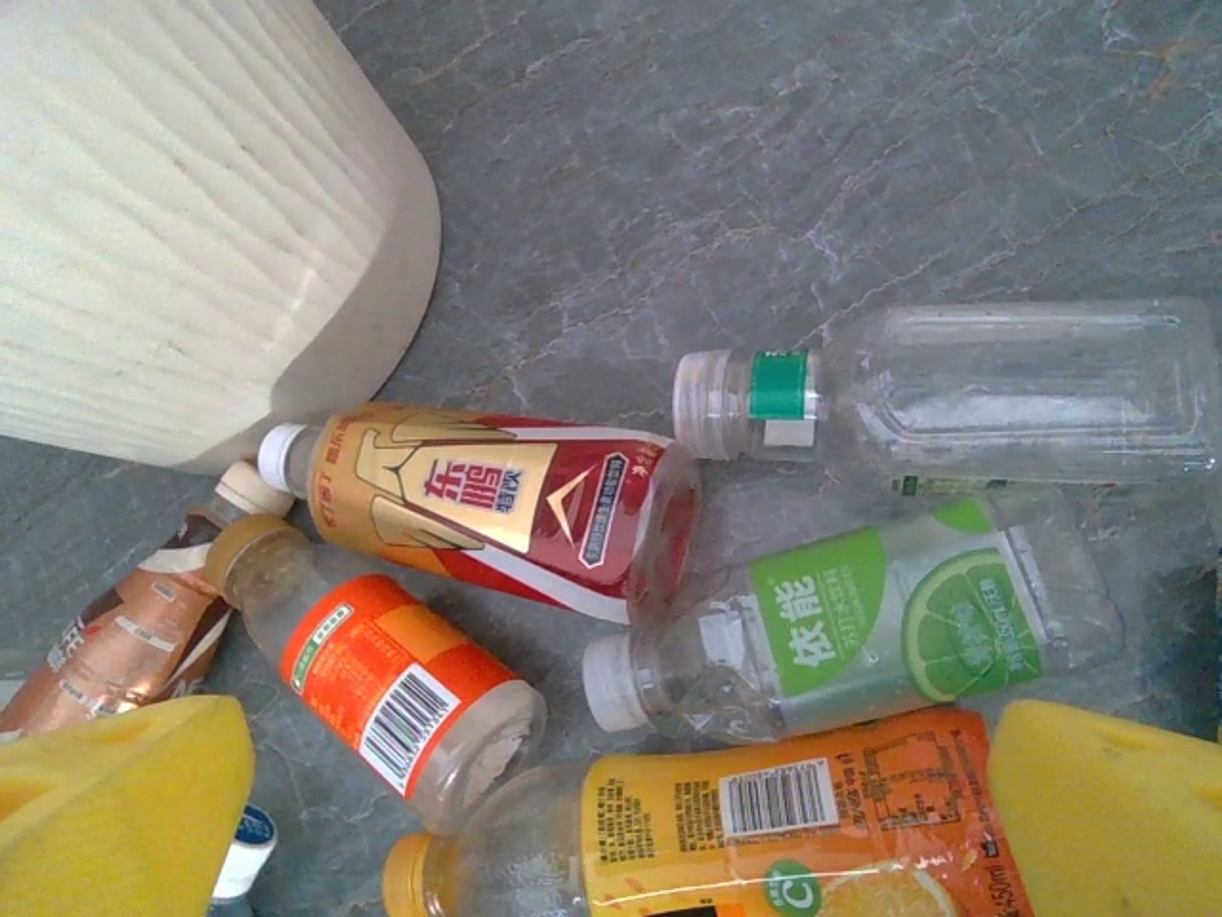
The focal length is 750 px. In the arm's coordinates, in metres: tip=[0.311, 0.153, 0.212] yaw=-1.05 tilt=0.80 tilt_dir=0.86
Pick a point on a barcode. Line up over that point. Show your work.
Barcode: at (409, 715)
Spot straight below the gripper: (776, 699)
Offset right in the image ≈ -0.117 m
Offset up in the image ≈ -0.005 m
Image right, in the arm's axes = (cos(yaw), sin(yaw)) = (cos(-1.05), sin(-1.05)) = (0.498, -0.867)
Image up, in the arm's axes = (-sin(yaw), cos(yaw)) = (0.867, 0.498)
Move = offset right * image right + offset up * image up = -0.117 * (0.498, -0.867) + (-0.005) * (0.867, 0.498) = (-0.063, 0.099) m
Goal = tip + move = (0.311, 0.153) + (-0.063, 0.099) = (0.248, 0.252) m
Distance to move = sqrt((-0.063)^2 + 0.099^2) = 0.117 m
Lined up before the move (within 0.02 m)? 0.117 >= 0.02, so no
